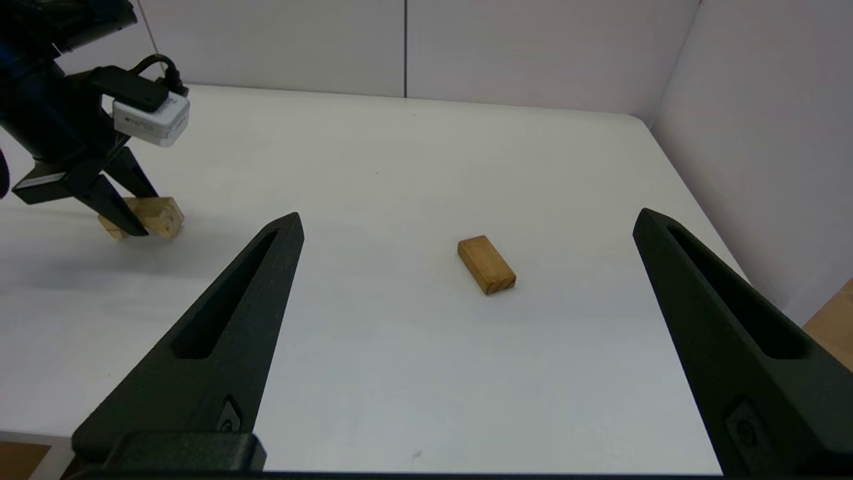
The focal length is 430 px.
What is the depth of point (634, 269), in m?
0.40
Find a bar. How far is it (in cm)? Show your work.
Pixel: (486, 264)
Opposite edges: (471, 274), (500, 254)
Size in the image = √((500 - 471)² + (274 - 254)²) = 35 px
Actual size ≈ 3.1 cm
Depth = focal length · actual size / size in the image = 430 · 3.1 / 35 = 38.1 cm
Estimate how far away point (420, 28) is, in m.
0.57
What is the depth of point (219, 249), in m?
0.39
